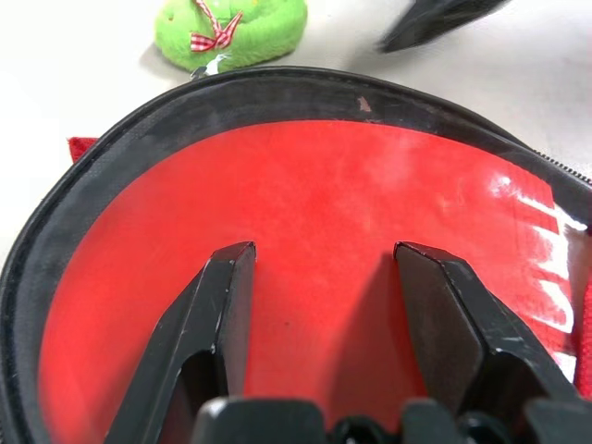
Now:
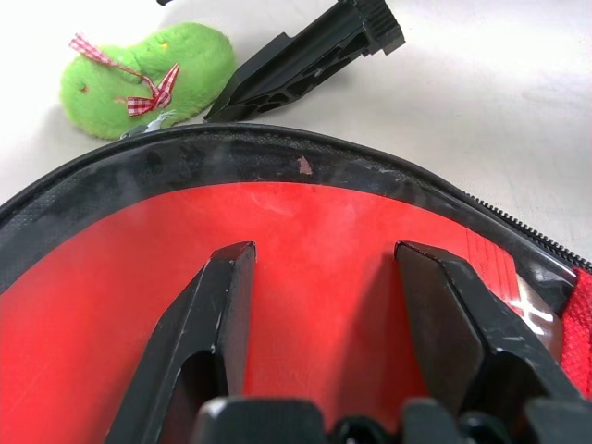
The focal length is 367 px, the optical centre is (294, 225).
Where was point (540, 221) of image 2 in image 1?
[576, 162]
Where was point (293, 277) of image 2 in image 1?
[355, 197]
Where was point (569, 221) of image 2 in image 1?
out of view
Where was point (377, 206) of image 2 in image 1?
[427, 144]
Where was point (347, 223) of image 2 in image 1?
[400, 156]
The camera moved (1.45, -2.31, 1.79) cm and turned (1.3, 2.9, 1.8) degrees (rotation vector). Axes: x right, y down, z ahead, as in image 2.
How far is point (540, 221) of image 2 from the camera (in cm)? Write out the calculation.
Same point in image 1: (576, 162)
Lens distortion: too large to triangulate
Estimated depth ≈ 12.7 cm
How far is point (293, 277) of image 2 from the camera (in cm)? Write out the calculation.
Same point in image 1: (355, 197)
Lens distortion: small
Corrected for the turn = (355, 197) rotated by (-1.3, -2.9, -1.8) degrees = (335, 204)
Parallax in y = 204 - 277 = -73 px
Pixels from centre = 204 - 225 = -21 px
Depth = (focal length · move down - pixels from centre · move ahead) / parallax = (367 · (-2.31) - (-21) · 1.79) / (-73) = (-847.77 - (-37.59)) / (-73) = -810.18 / (-73) = 11.1 cm
